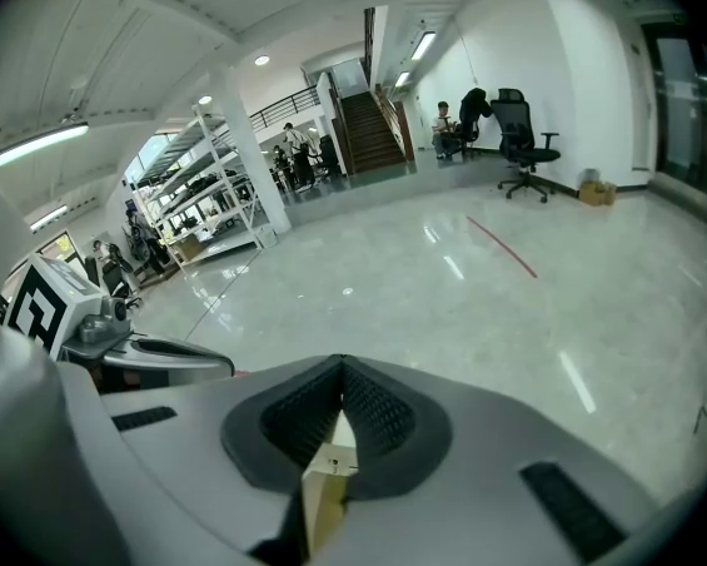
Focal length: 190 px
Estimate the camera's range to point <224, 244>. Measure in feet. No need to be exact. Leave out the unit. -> 8
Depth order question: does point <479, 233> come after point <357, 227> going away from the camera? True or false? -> false
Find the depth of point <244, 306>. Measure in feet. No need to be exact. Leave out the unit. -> 4
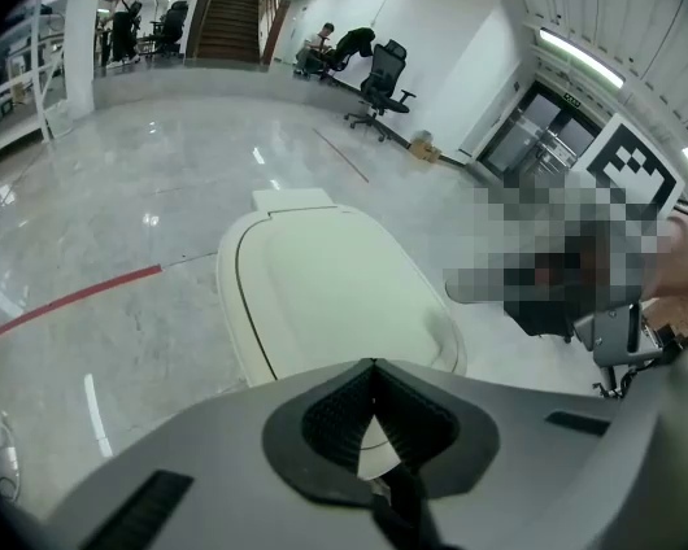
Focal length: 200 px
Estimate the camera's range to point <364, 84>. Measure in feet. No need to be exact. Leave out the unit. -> 5
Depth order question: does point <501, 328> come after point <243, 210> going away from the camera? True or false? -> true
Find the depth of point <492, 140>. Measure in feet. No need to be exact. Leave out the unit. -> 9
